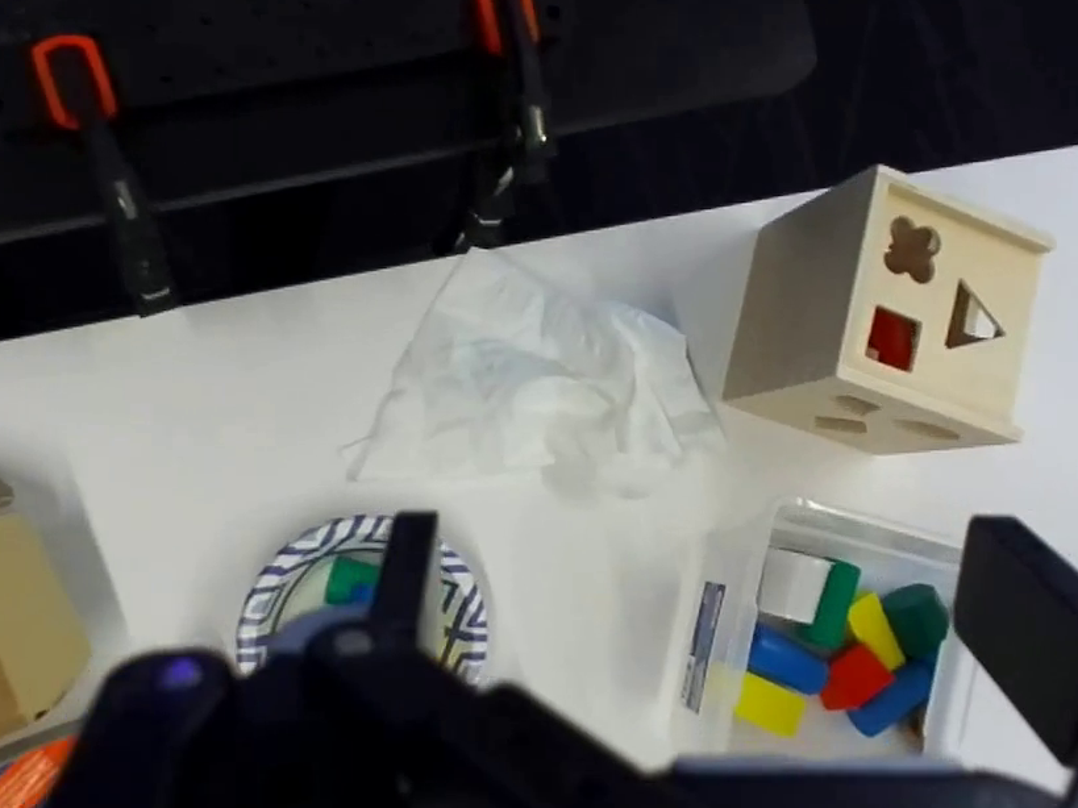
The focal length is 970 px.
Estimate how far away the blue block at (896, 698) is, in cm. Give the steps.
True size ≈ 7.2 cm
Edges: (858, 731), (931, 668)
Size in the image = sqrt((931 - 858)^2 + (731 - 668)^2) = 96 px
Distance = focal length * true size / size in the image = 970 * 7.2 / 96 = 72.8 cm
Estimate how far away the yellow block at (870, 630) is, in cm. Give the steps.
True size ≈ 5.8 cm
Edges: (856, 598), (888, 669)
Size in the image = sqrt((888 - 856)^2 + (669 - 598)^2) = 78 px
Distance = focal length * true size / size in the image = 970 * 5.8 / 78 = 72.1 cm
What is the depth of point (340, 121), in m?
0.497
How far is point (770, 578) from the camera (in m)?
0.688
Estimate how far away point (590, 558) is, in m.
0.680
